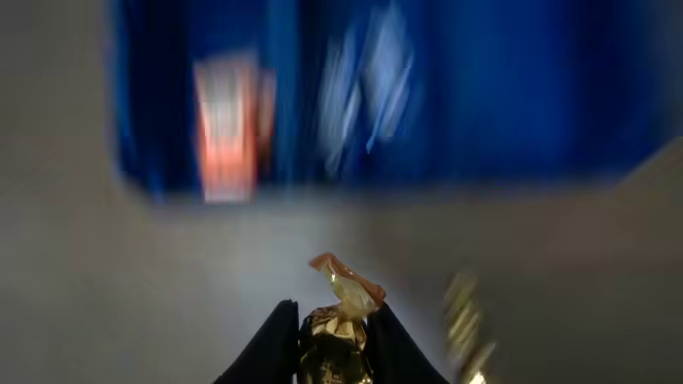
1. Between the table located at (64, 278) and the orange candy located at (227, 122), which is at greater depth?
the table
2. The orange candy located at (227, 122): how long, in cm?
9.8 centimeters
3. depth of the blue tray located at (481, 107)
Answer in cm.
22.8 centimeters
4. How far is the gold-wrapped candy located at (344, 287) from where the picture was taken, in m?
0.093 meters
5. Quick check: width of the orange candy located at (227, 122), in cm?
3.7 centimeters
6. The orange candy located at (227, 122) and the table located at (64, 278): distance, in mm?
176 millimeters
